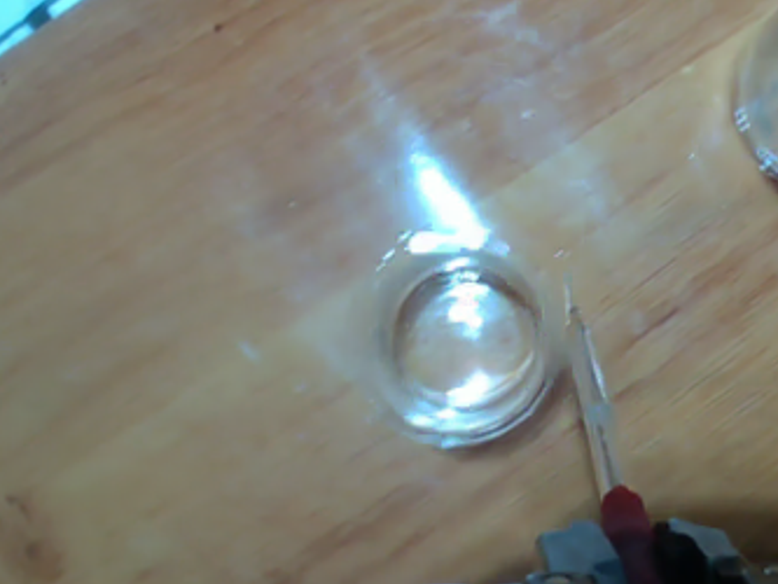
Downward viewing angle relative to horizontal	83°
